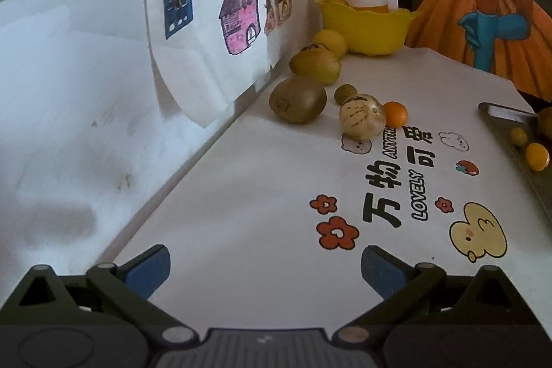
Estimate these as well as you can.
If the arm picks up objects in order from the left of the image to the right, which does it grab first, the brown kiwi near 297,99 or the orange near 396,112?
the brown kiwi
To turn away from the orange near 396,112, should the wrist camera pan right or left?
left
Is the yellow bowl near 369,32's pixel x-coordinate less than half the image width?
no
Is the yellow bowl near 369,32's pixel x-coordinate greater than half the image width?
yes
